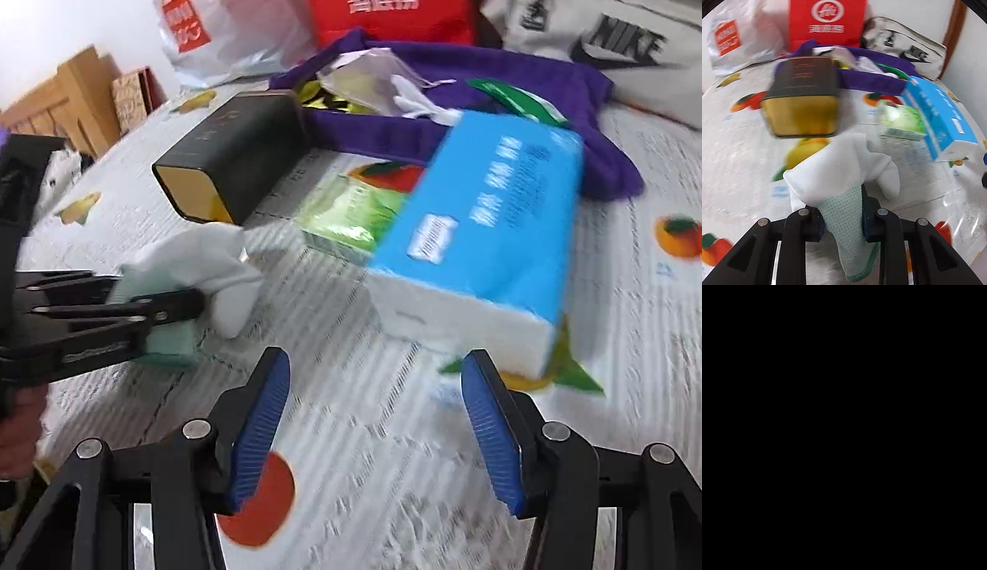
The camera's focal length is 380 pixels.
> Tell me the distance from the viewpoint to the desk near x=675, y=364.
~151 millimetres
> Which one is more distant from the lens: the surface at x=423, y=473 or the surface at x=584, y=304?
the surface at x=584, y=304
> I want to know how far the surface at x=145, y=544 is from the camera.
~148 millimetres
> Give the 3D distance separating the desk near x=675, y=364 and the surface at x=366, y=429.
~175 millimetres
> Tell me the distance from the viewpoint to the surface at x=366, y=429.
~176 millimetres
